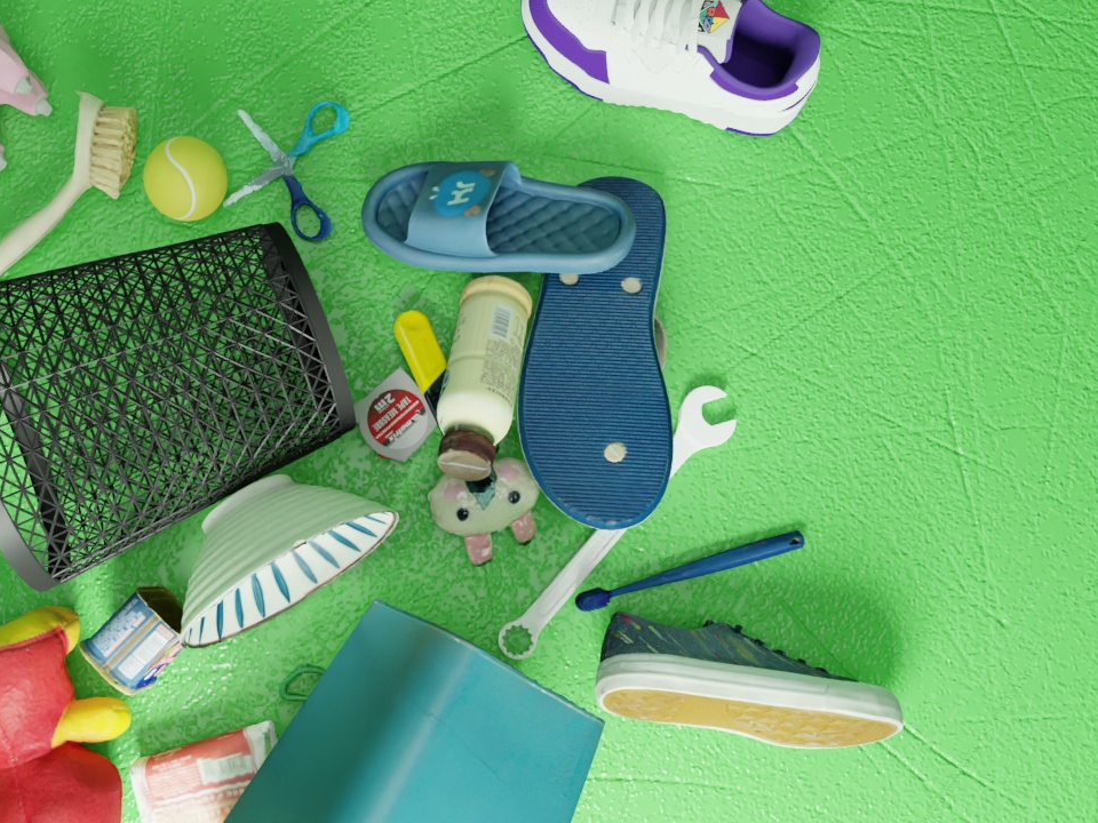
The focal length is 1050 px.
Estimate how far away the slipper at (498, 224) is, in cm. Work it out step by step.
Edges: (361, 215), (635, 220)
True span across the line of sight ≈ 21.3 cm
Span in pixels = sqrt((635 - 361)^2 + (220 - 215)^2) = 274 px
Distance = focal length * true span / span in pixels = 1050 * 21.3 / 274 = 81.6 cm
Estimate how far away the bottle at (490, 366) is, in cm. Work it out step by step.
Edges: (505, 276), (460, 479)
True span across the line of sight ≈ 15.6 cm
Span in pixels = sqrt((505 - 460)^2 + (479 - 276)^2) = 208 px
Distance = focal length * true span / span in pixels = 1050 * 15.6 / 208 = 78.8 cm
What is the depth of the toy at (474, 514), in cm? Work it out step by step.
Edges: (437, 526), (535, 480)
True span across the line of sight ≈ 8.4 cm
Span in pixels = sqrt((535 - 437)^2 + (526 - 480)^2) = 108 px
Distance = focal length * true span / span in pixels = 1050 * 8.4 / 108 = 81.7 cm
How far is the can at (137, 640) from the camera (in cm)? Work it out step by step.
Edges: (101, 676), (179, 603)
True span across the line of sight ≈ 7.9 cm
Span in pixels = sqrt((179 - 101)^2 + (676 - 603)^2) = 107 px
Distance = focal length * true span / span in pixels = 1050 * 7.9 / 107 = 77.5 cm
